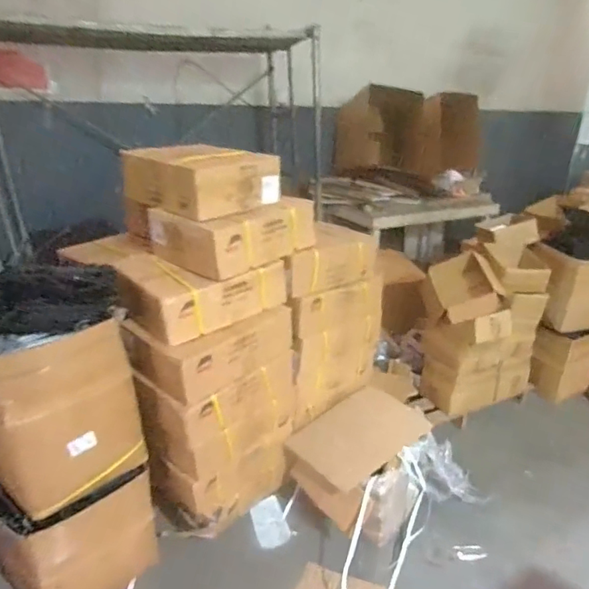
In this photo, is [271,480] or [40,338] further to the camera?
[271,480]

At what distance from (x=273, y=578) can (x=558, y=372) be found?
179.0 cm

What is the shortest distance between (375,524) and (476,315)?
1.01 metres

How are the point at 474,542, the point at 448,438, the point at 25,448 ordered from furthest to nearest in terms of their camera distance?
1. the point at 448,438
2. the point at 474,542
3. the point at 25,448

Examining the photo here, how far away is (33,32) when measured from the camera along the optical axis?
2.37 meters

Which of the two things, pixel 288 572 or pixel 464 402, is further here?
pixel 464 402

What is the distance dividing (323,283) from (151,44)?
1555mm

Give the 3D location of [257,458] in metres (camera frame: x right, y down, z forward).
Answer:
(-0.131, 0.614, 1.774)

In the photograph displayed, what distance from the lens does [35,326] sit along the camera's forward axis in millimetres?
1360

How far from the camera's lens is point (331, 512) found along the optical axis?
172.6cm

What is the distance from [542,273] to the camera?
2408mm

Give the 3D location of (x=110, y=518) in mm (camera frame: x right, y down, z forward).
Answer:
(-586, 732, 1575)

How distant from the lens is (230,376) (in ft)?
5.17

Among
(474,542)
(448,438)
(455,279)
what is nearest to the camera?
(474,542)

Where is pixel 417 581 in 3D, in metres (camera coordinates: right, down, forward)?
(0.436, 1.016, 1.610)

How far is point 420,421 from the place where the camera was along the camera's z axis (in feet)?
6.54

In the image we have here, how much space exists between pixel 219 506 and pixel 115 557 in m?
0.36

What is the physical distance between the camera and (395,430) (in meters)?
2.04

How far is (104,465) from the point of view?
1.51 metres

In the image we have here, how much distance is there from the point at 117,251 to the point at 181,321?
23.08 inches

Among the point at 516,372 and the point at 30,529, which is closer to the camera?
the point at 30,529

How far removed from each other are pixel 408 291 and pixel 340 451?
1.07 meters

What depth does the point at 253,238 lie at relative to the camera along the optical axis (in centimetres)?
158.9
